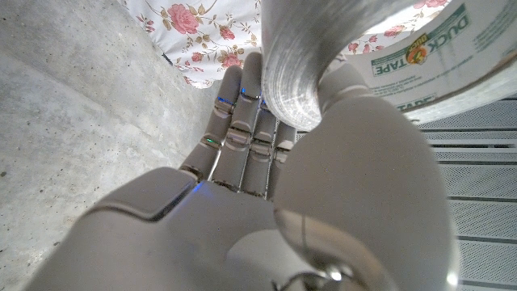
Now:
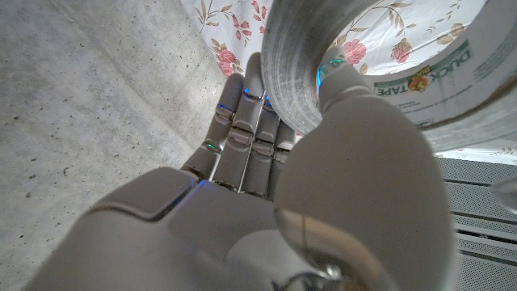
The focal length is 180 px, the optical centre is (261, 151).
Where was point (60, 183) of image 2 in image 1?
out of view
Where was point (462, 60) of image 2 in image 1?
moved
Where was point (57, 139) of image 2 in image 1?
out of view
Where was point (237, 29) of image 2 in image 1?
out of view
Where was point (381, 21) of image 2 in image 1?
out of view
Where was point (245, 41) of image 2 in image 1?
out of view
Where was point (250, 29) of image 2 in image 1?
out of view
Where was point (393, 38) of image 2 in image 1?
out of view
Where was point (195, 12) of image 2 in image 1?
out of view
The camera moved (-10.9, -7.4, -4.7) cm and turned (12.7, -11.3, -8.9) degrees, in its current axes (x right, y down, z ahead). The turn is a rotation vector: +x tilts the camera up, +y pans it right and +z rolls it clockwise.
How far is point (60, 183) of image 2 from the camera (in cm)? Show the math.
In image 1: out of view, so can't triangulate
Estimated depth: about 35.2 cm
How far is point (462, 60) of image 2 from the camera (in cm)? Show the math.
In image 1: it moved, so can't triangulate
Estimated depth: about 9.3 cm
